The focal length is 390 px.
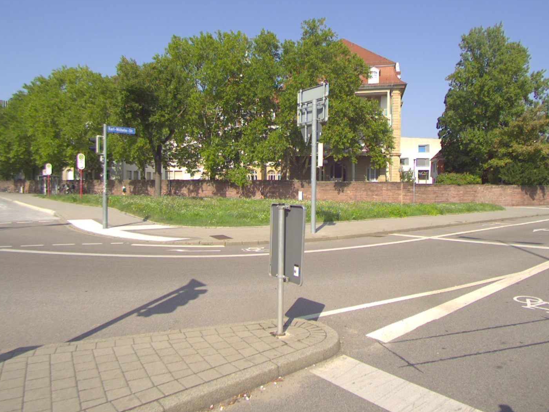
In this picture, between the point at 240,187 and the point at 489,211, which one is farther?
the point at 240,187

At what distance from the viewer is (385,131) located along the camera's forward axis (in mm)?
43998

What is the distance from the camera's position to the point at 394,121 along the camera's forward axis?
5282cm

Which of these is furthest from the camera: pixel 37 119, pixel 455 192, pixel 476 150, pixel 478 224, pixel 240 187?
pixel 476 150

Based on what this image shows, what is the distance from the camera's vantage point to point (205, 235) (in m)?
12.4

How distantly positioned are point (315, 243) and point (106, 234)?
21.5 feet

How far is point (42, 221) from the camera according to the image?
14.6m

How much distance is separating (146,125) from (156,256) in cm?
2031

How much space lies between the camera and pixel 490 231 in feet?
51.3

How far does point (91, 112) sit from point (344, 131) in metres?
31.2

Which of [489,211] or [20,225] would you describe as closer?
[20,225]

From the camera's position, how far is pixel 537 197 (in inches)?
1771

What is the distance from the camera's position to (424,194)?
135ft

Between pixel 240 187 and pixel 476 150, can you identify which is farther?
pixel 476 150

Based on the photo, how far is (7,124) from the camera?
55248 millimetres

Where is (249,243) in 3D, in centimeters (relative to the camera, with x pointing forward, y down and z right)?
(1182, 109, -77)

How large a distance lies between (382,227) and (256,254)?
7.94 metres

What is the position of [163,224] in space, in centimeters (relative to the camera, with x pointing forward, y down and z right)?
(1454, 67, -415)

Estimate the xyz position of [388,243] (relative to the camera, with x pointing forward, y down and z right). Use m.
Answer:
(11.92, 1.08, 3.47)

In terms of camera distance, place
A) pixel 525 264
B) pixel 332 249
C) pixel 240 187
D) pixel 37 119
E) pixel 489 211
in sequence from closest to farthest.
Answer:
1. pixel 525 264
2. pixel 332 249
3. pixel 489 211
4. pixel 240 187
5. pixel 37 119

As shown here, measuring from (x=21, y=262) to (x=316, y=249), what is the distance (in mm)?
6790

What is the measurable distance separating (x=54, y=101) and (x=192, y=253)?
174 ft

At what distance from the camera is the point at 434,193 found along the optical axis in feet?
134
